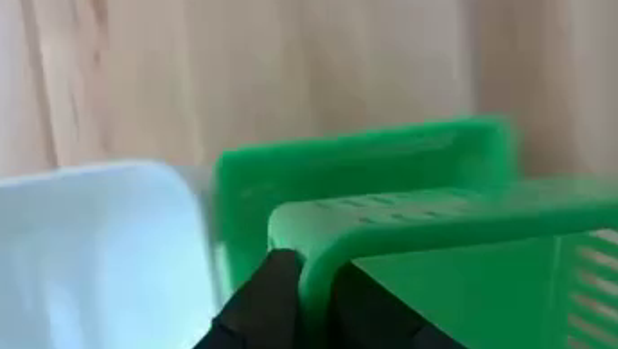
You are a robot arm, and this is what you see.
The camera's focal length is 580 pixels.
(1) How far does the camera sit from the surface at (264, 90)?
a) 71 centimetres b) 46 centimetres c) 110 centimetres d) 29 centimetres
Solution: d) 29 centimetres
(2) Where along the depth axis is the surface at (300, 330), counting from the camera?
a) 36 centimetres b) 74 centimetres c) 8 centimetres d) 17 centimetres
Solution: c) 8 centimetres
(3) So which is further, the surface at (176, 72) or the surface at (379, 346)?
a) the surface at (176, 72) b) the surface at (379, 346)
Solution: a) the surface at (176, 72)
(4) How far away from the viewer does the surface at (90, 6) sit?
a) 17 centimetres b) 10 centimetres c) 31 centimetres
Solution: c) 31 centimetres
